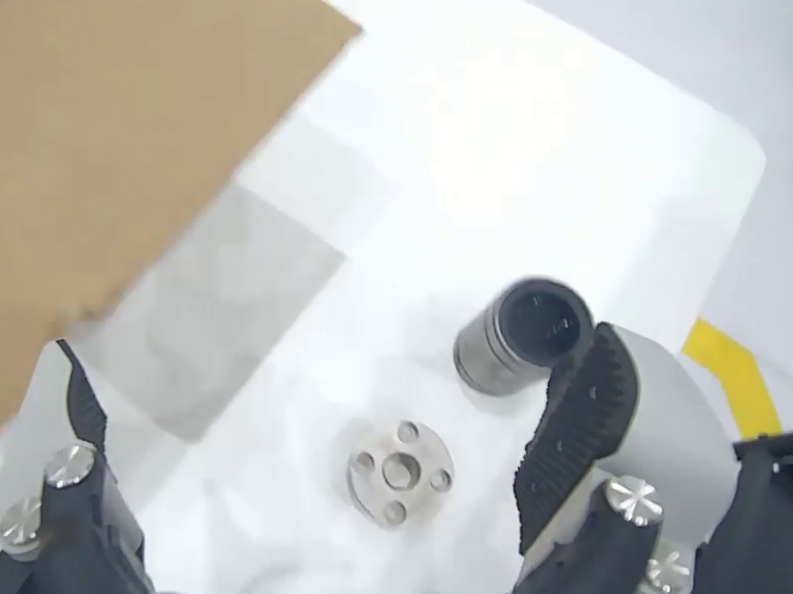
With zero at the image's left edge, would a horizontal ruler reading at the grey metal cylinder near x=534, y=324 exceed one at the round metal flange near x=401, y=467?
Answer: yes
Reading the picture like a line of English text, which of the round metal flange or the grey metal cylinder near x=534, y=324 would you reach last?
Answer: the grey metal cylinder
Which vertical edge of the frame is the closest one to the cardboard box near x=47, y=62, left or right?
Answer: left
